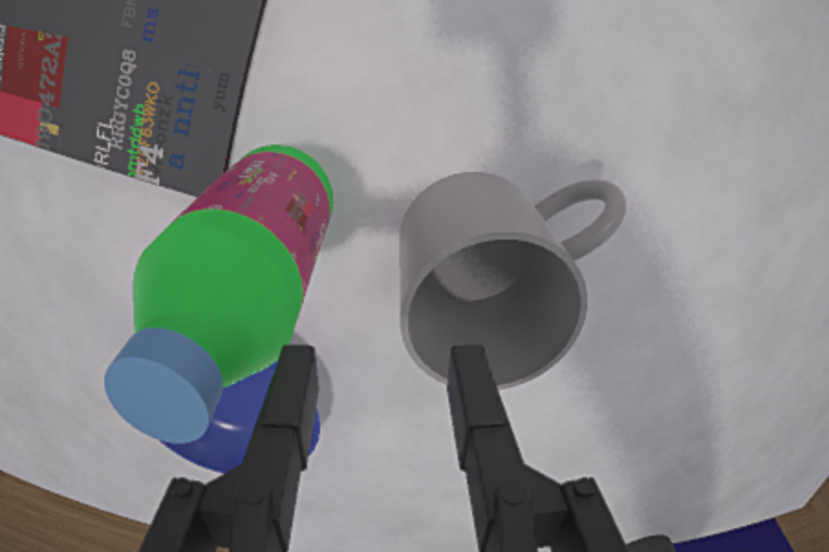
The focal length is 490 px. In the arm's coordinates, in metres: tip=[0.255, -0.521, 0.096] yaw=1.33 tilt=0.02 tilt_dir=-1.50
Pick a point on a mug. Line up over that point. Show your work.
Mug: at (496, 276)
Going straight down, the gripper lands at: (388, 210)
Offset right in the image ≈ 0.061 m
Offset up in the image ≈ -0.038 m
Image right, in the arm's axes = (cos(yaw), sin(yaw)) = (cos(1.33), sin(1.33)) = (0.238, 0.971)
Image up, in the arm's axes = (-sin(yaw), cos(yaw)) = (-0.971, 0.238)
Move = offset right * image right + offset up * image up = 0.061 * (0.238, 0.971) + (-0.038) * (-0.971, 0.238) = (0.051, 0.050) m
New position = tip + move = (0.255, -0.521) + (0.051, 0.050) = (0.306, -0.471) m
Distance to move = sqrt(0.051^2 + 0.050^2) = 0.071 m
Lined up already (within 0.02 m)? 0.071 >= 0.02, so no
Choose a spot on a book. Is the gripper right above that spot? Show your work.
Book: at (114, 37)
Going straight down, the gripper lands at: (388, 210)
Offset right in the image ≈ -0.140 m
Offset up in the image ≈ 0.096 m
Image right, in the arm's axes = (cos(yaw), sin(yaw)) = (cos(1.33), sin(1.33)) = (0.238, 0.971)
Image up, in the arm's axes = (-sin(yaw), cos(yaw)) = (-0.971, 0.238)
Move = offset right * image right + offset up * image up = -0.140 * (0.238, 0.971) + 0.096 * (-0.971, 0.238) = (-0.127, -0.113) m
New position = tip + move = (0.255, -0.521) + (-0.127, -0.113) = (0.128, -0.634) m
Distance to move = sqrt((-0.127)^2 + (-0.113)^2) = 0.170 m
Lined up (within 0.02 m)? 0.170 >= 0.02, so no
